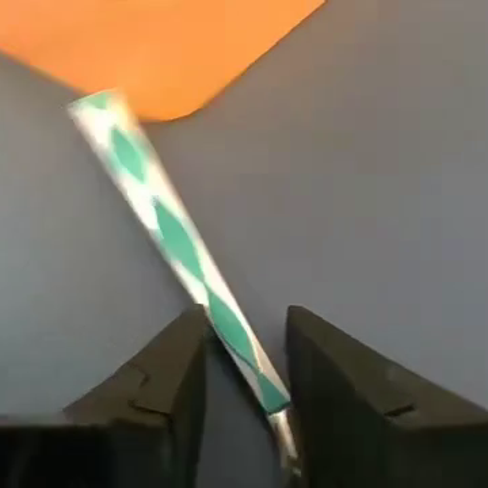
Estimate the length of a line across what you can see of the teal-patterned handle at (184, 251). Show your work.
Physical span ≈ 1.1 cm
Edges: (168, 262), (203, 240)
Apparent span = sqrt((203 - 168)^2 + (262 - 240)^2) = 41 px
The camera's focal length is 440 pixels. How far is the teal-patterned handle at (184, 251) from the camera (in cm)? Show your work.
Depth = focal length * physical span / apparent span = 440 * 1.1 / 41 = 11.8 cm
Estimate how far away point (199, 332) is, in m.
0.088
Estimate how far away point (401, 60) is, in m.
0.169
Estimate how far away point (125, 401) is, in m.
0.061
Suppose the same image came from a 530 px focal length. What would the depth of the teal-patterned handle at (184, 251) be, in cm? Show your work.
Depth = focal length * physical span / apparent span = 530 * 1.1 / 41 = 14.2 cm
